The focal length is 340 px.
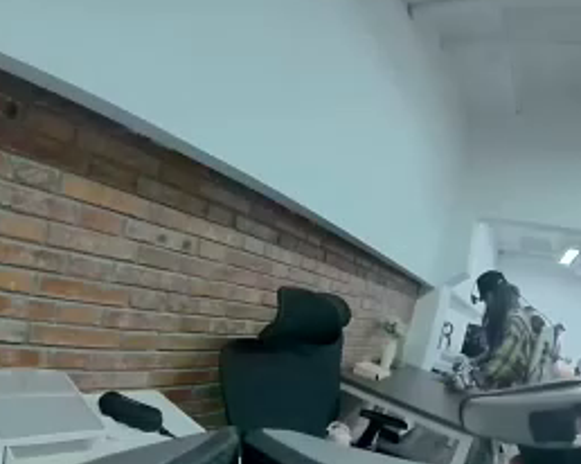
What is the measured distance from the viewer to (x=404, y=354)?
2.72 m

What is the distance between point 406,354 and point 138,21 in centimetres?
298.6

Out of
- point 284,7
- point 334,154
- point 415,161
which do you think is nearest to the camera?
point 284,7

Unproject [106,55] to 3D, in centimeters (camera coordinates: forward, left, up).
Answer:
(55.7, 33.7, 35.0)

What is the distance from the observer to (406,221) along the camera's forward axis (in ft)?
6.52

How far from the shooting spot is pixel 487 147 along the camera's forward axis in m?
2.97

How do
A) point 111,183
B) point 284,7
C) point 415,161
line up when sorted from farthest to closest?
point 415,161
point 284,7
point 111,183

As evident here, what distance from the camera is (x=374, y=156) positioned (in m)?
1.53

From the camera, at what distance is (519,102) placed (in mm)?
2761

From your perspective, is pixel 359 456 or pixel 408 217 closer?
pixel 359 456

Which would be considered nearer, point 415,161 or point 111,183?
point 111,183

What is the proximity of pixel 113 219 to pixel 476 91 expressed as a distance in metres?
3.07

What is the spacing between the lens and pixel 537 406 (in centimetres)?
16.3

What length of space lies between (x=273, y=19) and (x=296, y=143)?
1.228 ft

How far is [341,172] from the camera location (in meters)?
1.30

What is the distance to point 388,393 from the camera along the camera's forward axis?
5.170ft

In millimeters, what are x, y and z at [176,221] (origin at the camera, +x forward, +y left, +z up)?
(894, 310, 32)

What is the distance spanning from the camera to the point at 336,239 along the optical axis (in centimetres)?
161.3

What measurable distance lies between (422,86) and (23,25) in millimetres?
2060

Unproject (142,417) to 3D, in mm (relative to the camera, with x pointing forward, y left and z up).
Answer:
(635, 319, -414)

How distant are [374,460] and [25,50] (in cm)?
69.4

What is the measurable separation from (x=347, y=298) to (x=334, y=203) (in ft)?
2.33

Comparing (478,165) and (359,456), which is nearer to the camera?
(359,456)
